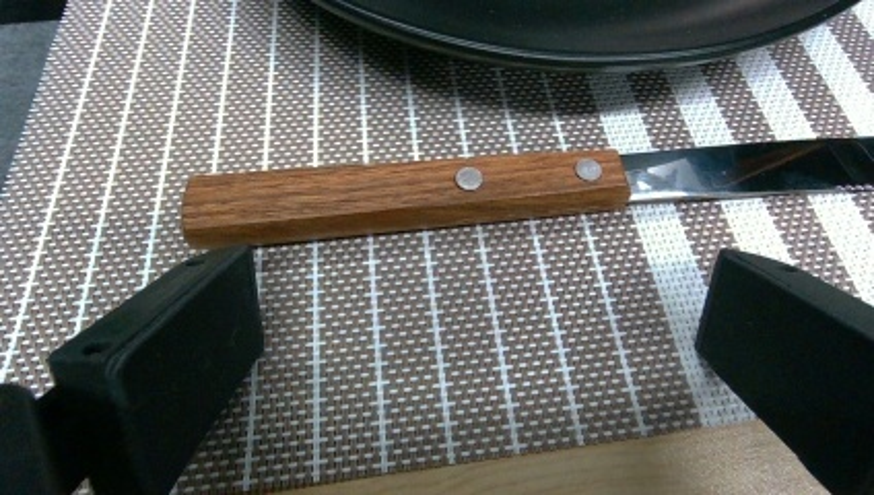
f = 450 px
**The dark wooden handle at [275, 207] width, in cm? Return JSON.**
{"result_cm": 1.5}

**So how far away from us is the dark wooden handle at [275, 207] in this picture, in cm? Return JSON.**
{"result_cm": 9.5}

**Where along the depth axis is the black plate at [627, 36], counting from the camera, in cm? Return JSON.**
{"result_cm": 10.7}

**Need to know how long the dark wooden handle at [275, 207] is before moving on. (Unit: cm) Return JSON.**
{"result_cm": 9.7}

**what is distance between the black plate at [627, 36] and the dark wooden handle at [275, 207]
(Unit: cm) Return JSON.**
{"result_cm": 9.2}

